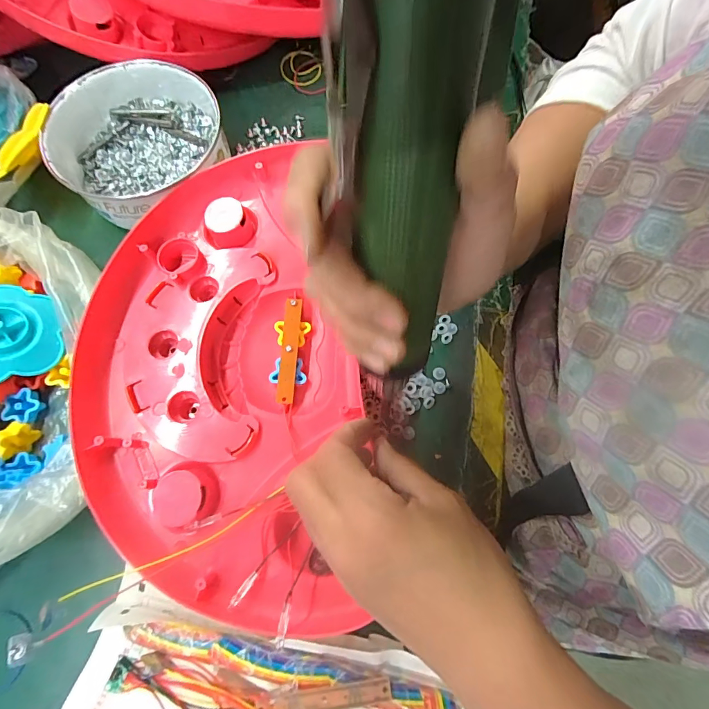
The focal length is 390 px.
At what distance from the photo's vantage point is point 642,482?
16.4 cm

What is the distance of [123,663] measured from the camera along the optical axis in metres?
0.25

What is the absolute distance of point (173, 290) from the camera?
11.85 inches

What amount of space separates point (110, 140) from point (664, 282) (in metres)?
0.44

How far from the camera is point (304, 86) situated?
41.1 cm

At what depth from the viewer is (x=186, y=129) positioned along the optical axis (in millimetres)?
363

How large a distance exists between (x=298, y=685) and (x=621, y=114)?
36.0 centimetres

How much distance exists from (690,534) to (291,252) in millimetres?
289

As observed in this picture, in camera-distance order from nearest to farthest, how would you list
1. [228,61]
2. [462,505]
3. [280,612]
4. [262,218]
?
[462,505]
[280,612]
[262,218]
[228,61]

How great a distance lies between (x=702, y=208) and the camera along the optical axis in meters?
0.15

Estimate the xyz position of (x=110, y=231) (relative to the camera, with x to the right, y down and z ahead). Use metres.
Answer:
(-0.220, -0.111, 0.352)

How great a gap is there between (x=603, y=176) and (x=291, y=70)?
36.4 centimetres

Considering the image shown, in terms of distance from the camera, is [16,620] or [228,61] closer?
[16,620]

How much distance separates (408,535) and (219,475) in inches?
5.81

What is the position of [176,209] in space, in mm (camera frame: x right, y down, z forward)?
(-145, -118, 316)

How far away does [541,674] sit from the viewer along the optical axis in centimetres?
15.5

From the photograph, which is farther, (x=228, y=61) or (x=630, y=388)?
(x=228, y=61)

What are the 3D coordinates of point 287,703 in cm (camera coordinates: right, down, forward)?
(-4.0, 20.8, 23.8)

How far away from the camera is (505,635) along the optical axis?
0.16 meters

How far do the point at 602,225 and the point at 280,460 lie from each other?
0.23 m

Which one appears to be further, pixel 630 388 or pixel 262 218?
pixel 262 218

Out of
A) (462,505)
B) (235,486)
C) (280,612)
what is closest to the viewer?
(462,505)

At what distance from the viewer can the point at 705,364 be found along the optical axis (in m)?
0.14
